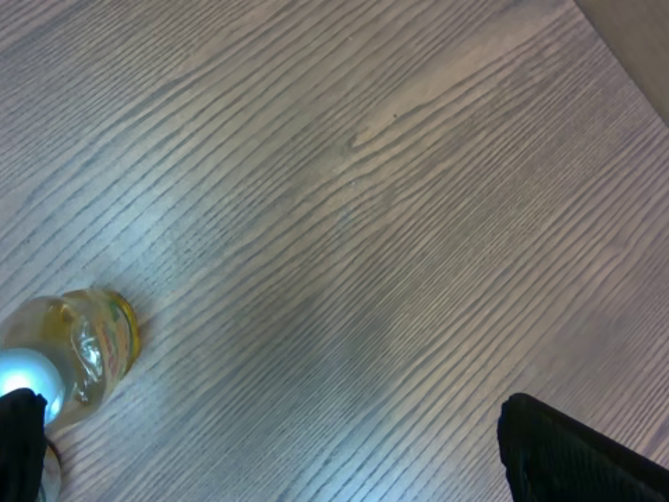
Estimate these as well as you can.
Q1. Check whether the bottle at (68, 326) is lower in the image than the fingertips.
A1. No.

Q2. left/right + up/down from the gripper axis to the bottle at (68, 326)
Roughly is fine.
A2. It's 10 cm left and 5 cm down.

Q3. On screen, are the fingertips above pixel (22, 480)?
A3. Yes.

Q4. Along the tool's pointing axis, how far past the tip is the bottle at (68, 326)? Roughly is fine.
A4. That'd be 11 cm.

